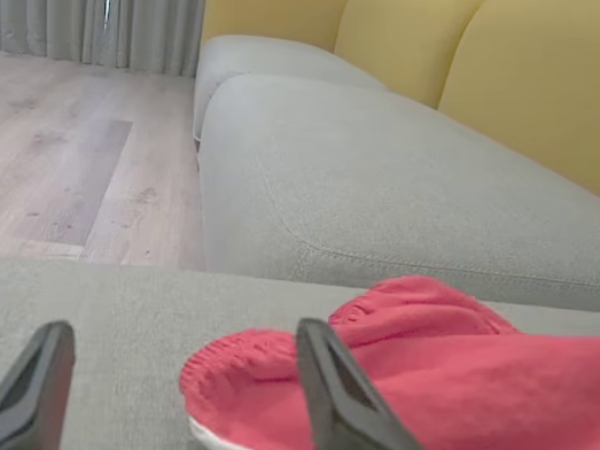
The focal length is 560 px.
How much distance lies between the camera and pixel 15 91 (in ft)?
7.82

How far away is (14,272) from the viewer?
0.34 meters

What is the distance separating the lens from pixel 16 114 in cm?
203.4

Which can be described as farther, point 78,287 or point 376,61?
point 376,61

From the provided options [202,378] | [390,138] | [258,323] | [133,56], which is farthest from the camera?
[133,56]

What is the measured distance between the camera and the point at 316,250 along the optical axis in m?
0.59

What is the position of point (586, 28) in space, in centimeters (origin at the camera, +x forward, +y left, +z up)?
(116.4, -50.5, 34.9)

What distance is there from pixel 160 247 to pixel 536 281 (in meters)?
0.83

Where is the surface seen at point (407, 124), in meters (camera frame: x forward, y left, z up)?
(1.083, -0.184, 0.175)

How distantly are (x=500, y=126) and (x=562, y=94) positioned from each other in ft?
0.60

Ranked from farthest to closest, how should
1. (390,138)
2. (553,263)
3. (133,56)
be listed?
(133,56)
(390,138)
(553,263)

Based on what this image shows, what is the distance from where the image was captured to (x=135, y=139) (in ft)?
6.61

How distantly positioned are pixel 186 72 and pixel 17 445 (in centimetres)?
363.1

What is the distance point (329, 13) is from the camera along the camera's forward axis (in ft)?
8.84

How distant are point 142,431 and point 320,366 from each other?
0.517ft

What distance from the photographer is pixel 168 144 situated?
6.692ft

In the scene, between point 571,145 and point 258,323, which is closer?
point 258,323

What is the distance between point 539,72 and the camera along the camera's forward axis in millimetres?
1270

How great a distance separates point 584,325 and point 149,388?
348 mm

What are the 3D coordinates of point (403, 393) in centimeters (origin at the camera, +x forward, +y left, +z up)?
(22.4, -4.0, -6.6)

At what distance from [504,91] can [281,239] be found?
93.2cm

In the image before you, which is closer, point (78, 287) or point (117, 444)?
point (117, 444)

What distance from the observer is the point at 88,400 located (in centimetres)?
22.9
